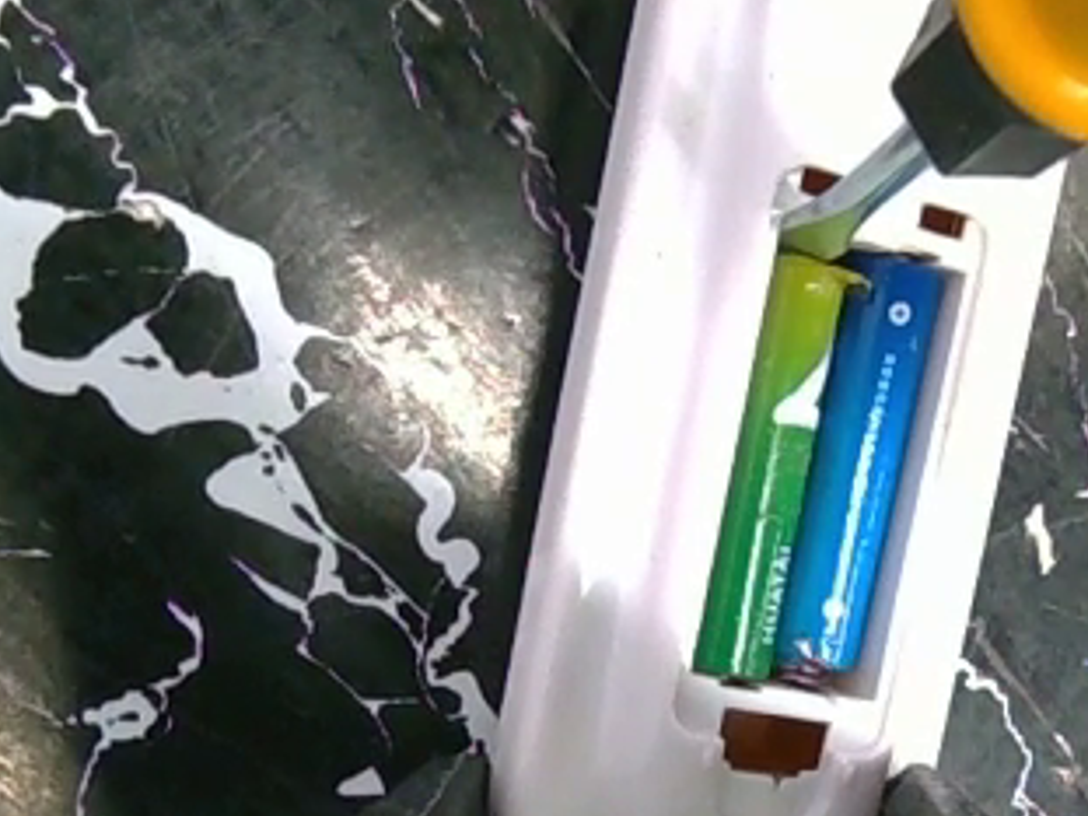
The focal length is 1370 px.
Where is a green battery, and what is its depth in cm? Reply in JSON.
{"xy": [774, 453], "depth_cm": 13.5}
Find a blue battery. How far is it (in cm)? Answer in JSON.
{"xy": [883, 341], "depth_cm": 13.5}
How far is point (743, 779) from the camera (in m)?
0.14
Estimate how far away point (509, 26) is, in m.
0.14
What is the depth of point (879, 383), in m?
0.14
